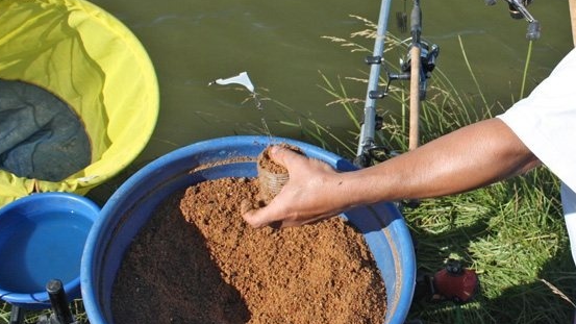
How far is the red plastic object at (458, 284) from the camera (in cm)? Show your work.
Endpoints: (431, 281), (479, 281)
Physical size ≈ 16.6 cm
Size in the image = 479 - 431 = 48 px
Focal length ≈ 830 px
Distance from the camera = focal length * physical size / size in the image = 830 * 16.6 / 48 = 287.0 cm
